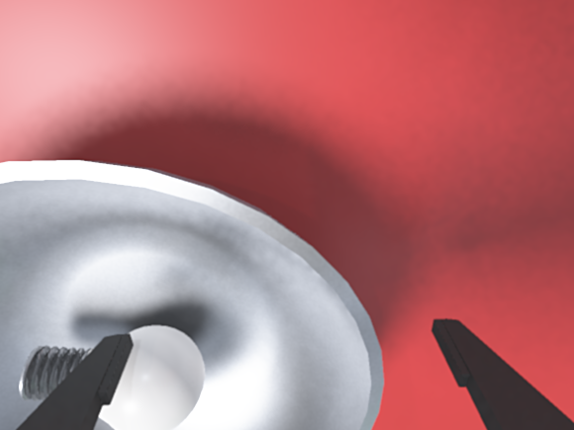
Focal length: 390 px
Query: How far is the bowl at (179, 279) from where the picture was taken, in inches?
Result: 4.3 in
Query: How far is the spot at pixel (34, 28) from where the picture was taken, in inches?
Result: 3.2 in
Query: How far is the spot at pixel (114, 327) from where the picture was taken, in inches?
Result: 4.6 in
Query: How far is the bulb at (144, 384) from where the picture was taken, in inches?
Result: 3.7 in
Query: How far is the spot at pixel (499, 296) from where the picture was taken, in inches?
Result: 4.9 in
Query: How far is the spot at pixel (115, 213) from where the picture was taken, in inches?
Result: 3.8 in
